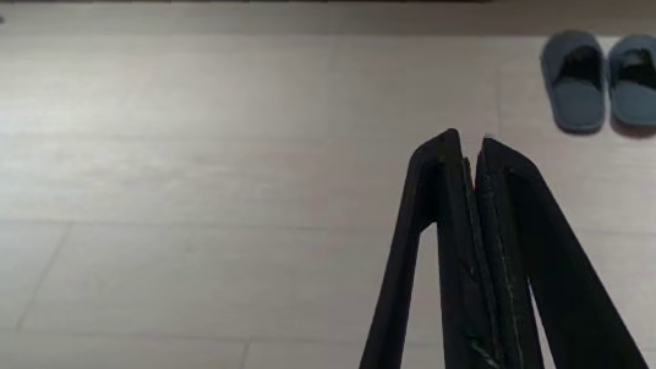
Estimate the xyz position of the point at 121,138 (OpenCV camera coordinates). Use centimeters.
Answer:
(-32.8, -7.5, 131.2)

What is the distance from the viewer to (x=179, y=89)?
4.604 feet

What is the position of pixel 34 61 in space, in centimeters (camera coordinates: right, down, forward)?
(-53.3, -22.7, 151.1)

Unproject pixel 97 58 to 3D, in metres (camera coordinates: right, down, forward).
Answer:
(-0.419, -0.234, 1.502)

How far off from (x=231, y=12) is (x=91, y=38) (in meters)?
0.270

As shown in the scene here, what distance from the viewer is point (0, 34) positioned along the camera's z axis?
1.600 metres

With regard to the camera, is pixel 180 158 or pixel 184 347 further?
pixel 180 158

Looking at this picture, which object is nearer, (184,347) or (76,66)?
(184,347)

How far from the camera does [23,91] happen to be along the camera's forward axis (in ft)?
4.734

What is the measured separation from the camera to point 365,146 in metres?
1.242

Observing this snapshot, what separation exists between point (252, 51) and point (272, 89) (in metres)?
0.130

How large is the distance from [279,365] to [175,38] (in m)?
0.798

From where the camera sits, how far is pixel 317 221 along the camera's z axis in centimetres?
112.6

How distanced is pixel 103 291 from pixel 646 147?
81.6cm

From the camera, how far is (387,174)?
46.33 inches

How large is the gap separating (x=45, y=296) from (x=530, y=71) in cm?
85.0

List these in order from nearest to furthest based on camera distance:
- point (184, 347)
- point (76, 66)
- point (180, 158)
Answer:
point (184, 347) < point (180, 158) < point (76, 66)

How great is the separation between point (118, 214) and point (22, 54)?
1.751 ft

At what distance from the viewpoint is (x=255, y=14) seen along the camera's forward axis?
1581mm

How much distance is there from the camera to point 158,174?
123.4 cm

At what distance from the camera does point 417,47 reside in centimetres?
144.2

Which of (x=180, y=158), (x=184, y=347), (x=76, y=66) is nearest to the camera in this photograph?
(x=184, y=347)
